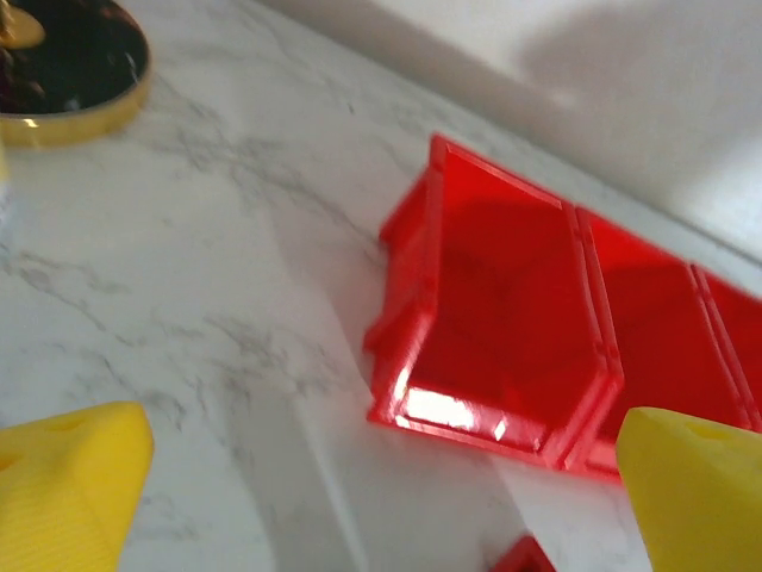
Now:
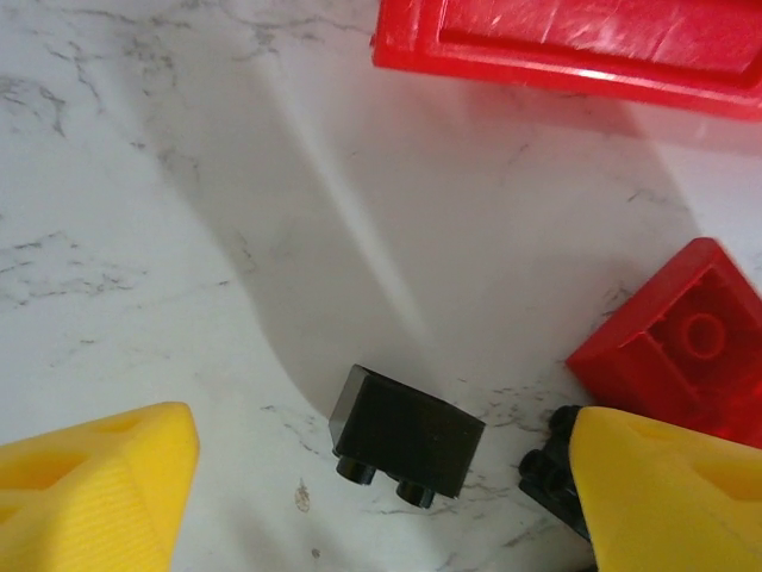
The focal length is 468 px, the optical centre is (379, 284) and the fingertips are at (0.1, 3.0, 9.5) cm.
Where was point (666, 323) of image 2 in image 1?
out of view
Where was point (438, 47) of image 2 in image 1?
[402, 420]
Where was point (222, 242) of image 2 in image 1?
[260, 510]
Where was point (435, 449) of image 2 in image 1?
out of view
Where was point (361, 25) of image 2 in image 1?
[352, 388]
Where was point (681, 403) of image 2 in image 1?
out of view
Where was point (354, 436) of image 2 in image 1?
out of view
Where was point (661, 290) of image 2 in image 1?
[506, 564]
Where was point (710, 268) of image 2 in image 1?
[529, 552]
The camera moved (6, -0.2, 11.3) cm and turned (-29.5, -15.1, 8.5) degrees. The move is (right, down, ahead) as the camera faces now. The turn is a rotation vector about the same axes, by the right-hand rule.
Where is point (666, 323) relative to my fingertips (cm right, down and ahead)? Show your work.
In image 1: out of view, so can't triangulate
Estimated depth ≈ 13.3 cm
Right of the camera = (x - centre x) * depth / focal length = (666 - 379) * 13.3 / 468 = 8.2 cm
Down from the camera = (y - centre y) * depth / focal length = (323 - 284) * 13.3 / 468 = 1.1 cm
From the fingertips = (right, down, depth) - fingertips = (8.2, 1.1, 13.3) - (0.1, 3.0, 9.5) = (8.1, -1.9, 3.8) cm
Between the fingers? no
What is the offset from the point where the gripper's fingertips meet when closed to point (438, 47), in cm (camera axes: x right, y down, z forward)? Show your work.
In image 1: (402, 420)
Lens distortion: small
Corrected for the turn = (402, 420) rotated by (29.5, 15.1, -8.5) degrees = (534, 158)
Disparity in y = 158 - 47 = 111 px
Pixels from centre = 158 - 284 = -126 px
Depth = (focal length * move down - pixels from centre * move ahead) / disparity = (468 * (-0.2) - (-126) * 11.3) / 111 = (-93.6 - (-1423.8)) / 111 = 1330.2 / 111 = 12.0 cm
Right of the camera = (x - centre x) * depth / focal length = (438 - 379) * 12.0 / 468 = 1.5 cm
Down from the camera = (y - centre y) * depth / focal length = (47 - 284) * 12.0 / 468 = -6.1 cm
From the fingertips = (right, down, depth) - fingertips = (1.5, -6.1, 12.0) - (0.1, 3.0, 9.5) = (1.4, -9.1, 2.5) cm
Between the fingers? no
